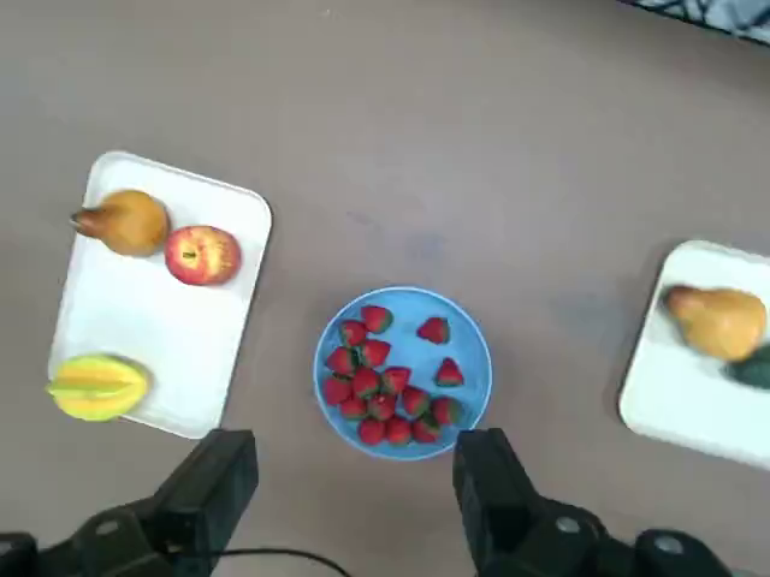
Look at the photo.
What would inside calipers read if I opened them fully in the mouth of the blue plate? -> ~18.9 centimeters
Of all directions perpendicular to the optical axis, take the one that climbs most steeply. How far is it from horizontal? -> ~7°
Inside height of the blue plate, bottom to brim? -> ~2.1 centimeters
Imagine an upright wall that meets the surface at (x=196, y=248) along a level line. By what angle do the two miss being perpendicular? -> ~4°
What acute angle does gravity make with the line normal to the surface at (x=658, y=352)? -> ~0°
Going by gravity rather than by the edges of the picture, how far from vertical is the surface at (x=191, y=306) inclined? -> ~90°
